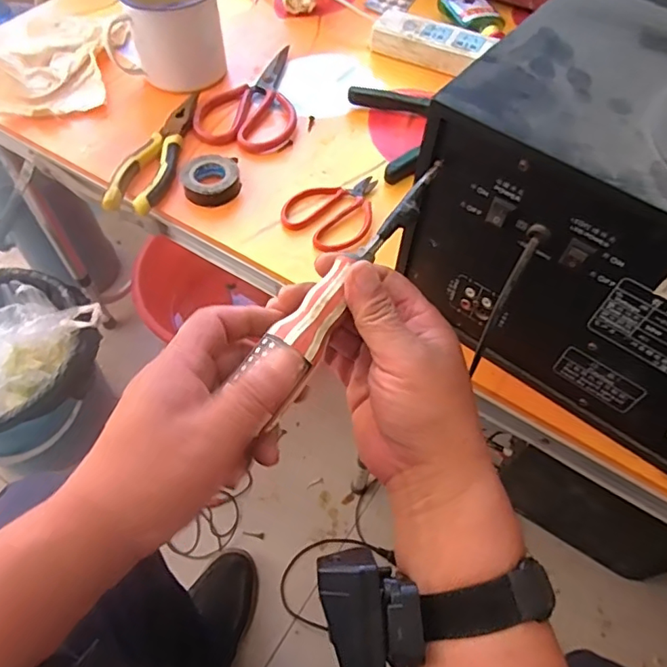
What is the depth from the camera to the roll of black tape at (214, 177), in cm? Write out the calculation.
Edges: (180, 180), (240, 180)
True size parallel to the image plane ~ 5.9 cm
Size in the image = 240 - 180 = 60 px
Focal length ~ 540 px
Depth = focal length * true size / size in the image = 540 * 5.9 / 60 = 53.1 cm
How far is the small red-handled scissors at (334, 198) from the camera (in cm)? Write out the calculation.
Edges: (282, 226), (372, 208)
True size parallel to the image plane ~ 8.7 cm
Size in the image = sqrt((372 - 282)**2 + (226 - 208)**2) = 92 px
Depth = focal length * true size / size in the image = 540 * 8.7 / 92 = 51.1 cm
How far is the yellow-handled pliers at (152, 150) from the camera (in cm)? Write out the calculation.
Edges: (198, 99), (101, 202)
True size parallel to the image plane ~ 14.5 cm
Size in the image = sqrt((198 - 101)**2 + (202 - 99)**2) = 141 px
Depth = focal length * true size / size in the image = 540 * 14.5 / 141 = 55.5 cm
